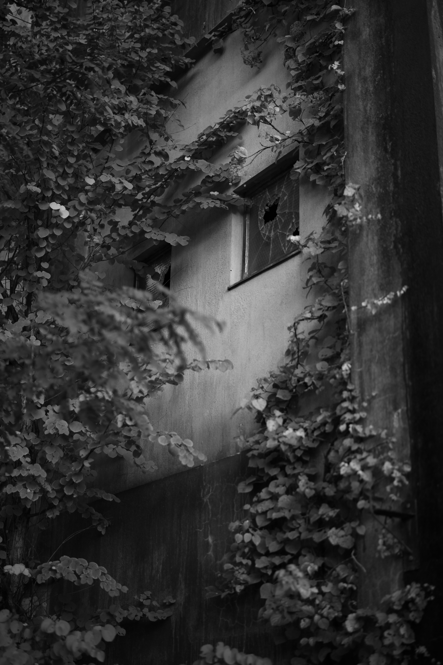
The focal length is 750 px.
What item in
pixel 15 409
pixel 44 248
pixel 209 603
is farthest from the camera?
pixel 44 248

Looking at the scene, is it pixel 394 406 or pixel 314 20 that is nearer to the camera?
pixel 394 406

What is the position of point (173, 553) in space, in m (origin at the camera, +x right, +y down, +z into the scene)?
(-0.39, 1.82, 6.18)

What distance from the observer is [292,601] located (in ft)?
14.8

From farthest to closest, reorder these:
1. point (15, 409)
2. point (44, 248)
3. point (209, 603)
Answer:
1. point (44, 248)
2. point (209, 603)
3. point (15, 409)

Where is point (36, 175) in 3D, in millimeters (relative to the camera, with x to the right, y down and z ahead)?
(-1646, -1397, 6699)

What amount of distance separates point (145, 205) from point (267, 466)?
10.2 ft

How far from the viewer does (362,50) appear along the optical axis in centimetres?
554

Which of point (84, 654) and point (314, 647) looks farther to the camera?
point (84, 654)

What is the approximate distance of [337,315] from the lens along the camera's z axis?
5.20 meters

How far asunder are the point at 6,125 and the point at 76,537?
412cm

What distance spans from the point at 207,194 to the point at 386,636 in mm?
4241

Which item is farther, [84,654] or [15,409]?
[84,654]

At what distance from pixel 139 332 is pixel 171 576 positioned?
10.5 feet

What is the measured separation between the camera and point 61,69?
260 inches

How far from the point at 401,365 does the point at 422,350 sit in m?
0.19

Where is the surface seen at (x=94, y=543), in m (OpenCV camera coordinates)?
(-1.23, 2.04, 7.30)

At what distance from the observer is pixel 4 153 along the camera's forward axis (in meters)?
5.79

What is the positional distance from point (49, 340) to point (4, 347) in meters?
2.02

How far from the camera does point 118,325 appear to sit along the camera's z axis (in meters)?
3.56

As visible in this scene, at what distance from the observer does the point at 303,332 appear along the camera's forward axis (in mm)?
5453

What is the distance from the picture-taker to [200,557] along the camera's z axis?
5.84 meters

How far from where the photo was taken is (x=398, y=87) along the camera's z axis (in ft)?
17.1
